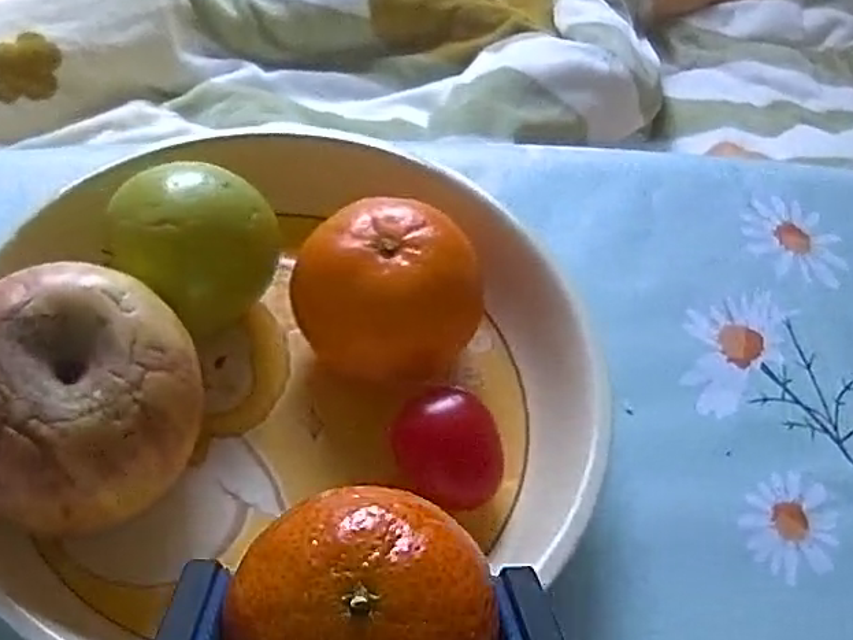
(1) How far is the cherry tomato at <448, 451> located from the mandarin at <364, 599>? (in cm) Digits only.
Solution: 13.5
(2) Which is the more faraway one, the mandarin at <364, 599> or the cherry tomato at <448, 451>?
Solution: cherry tomato
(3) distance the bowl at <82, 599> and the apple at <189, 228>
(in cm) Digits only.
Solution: 10.9
